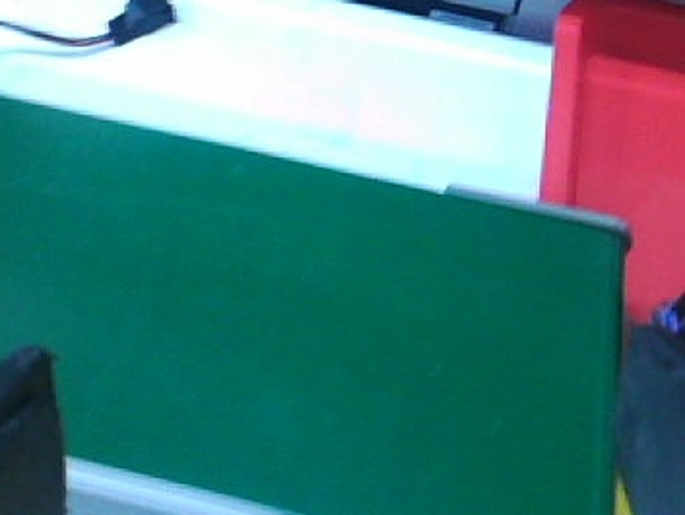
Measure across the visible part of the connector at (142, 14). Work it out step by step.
Real size ≈ 3.6 cm
Opposite edges: (110, 28), (169, 3)
Size in the image = √((169 − 110)² + (28 − 3)²) = 64 px
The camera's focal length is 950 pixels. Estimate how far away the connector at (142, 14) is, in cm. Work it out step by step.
Depth = focal length × real size ÷ size in the image = 950 × 3.6 ÷ 64 = 53.4 cm
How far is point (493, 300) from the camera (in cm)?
37.4
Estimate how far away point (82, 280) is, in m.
0.367
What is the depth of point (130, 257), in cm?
37.5
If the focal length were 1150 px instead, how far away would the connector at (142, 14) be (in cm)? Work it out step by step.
Depth = focal length × real size ÷ size in the image = 1150 × 3.6 ÷ 64 = 64.7 cm
